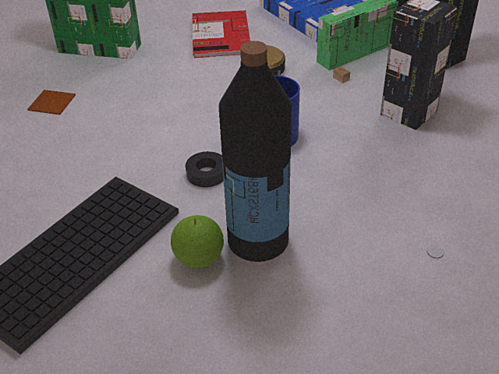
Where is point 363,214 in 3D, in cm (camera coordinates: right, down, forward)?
(17.0, 4.1, 97.3)

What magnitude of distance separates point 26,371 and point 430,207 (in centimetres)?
60.5

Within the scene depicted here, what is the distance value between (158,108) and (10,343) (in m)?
0.53

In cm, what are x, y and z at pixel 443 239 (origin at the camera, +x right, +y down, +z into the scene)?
(27.6, 7.5, 93.1)

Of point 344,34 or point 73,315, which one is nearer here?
point 73,315

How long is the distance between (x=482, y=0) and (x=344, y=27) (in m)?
0.44

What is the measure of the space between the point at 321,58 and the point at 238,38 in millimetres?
188

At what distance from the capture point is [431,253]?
90.9 centimetres

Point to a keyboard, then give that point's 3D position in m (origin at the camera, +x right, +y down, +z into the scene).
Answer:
[75,259], at (-0.240, 0.099, 0.902)

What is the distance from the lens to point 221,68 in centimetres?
128.7

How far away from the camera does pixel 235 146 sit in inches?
30.73

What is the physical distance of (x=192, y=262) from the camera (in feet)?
2.85

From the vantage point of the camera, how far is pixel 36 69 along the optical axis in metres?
1.30

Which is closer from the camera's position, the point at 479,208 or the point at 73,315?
the point at 73,315

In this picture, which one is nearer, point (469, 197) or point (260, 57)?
point (260, 57)

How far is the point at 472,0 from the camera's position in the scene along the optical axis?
119.1 cm

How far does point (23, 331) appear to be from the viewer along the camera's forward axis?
811 millimetres

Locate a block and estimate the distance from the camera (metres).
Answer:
[341,74], 1.225 metres

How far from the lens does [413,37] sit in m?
1.02
